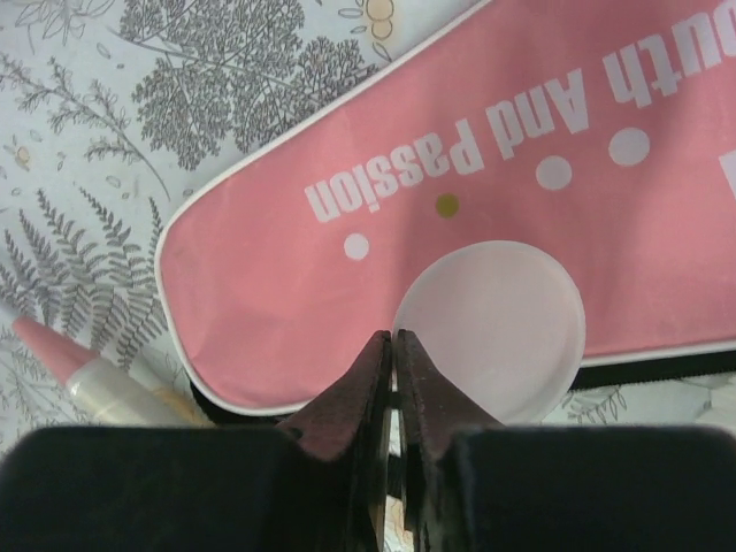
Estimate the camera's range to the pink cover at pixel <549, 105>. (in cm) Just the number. 15.9
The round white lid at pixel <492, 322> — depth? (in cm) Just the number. 15.1
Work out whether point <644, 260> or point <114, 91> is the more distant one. point <114, 91>
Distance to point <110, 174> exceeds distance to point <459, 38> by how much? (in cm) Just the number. 8.3
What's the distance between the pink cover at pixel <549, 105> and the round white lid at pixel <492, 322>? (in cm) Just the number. 7.3
